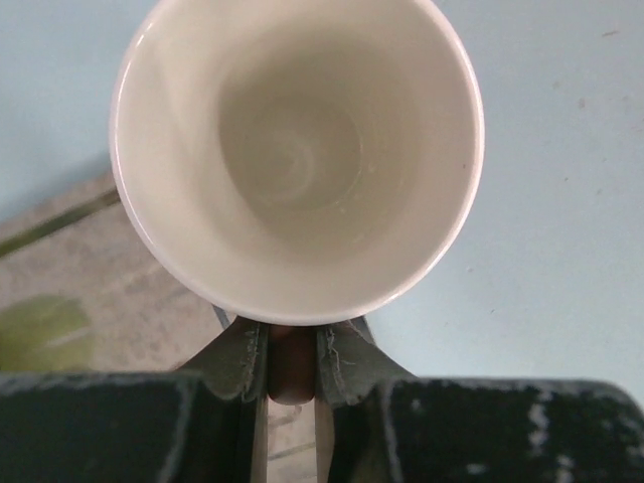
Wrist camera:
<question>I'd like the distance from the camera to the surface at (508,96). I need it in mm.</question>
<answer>250 millimeters</answer>
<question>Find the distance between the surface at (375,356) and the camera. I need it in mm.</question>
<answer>86 millimeters</answer>
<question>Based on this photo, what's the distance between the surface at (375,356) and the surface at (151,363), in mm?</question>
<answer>248 millimeters</answer>
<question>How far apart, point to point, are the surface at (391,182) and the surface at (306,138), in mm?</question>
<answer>41 millimeters</answer>
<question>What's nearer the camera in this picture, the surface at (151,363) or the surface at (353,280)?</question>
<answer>the surface at (353,280)</answer>
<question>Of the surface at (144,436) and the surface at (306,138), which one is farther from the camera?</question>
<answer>the surface at (306,138)</answer>
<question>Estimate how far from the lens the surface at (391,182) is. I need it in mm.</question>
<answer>126 millimeters</answer>
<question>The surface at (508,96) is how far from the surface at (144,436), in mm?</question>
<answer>268 millimeters</answer>
